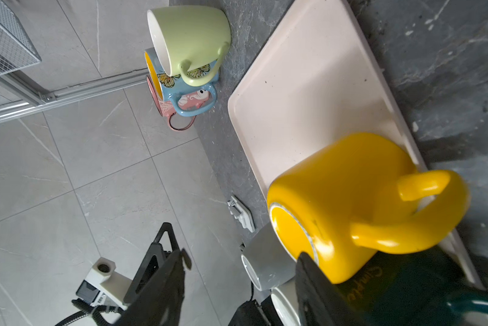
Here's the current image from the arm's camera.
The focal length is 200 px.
If a banner gradually covered the image from the top down, which of the yellow mug at column 342, row 202 or the blue handle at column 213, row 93 would be hidden first?
Answer: The blue handle.
Under the convention that brightness falls off with distance from the lens in a depth image, which object shows up more brightly, the yellow mug at column 342, row 202 or the blue handle?
Answer: The yellow mug.
If the blue handle were mistakenly moved to exactly where the yellow mug at column 342, row 202 is, would it shift to the right or left?
Answer: Right.
If depth keying removed only the more distant of the teal mug at column 172, row 86 and the yellow mug at column 342, row 202, would the yellow mug at column 342, row 202 disappear from the picture?
Answer: No.
Which direction, left or right from the camera's perspective, does the blue handle travel if someone pushes it directly away from the yellow mug at column 342, row 202?
Answer: Left.
Which of the blue handle or the yellow mug at column 342, row 202 sits with a smaller gap to the image's upper border?
Answer: The blue handle.
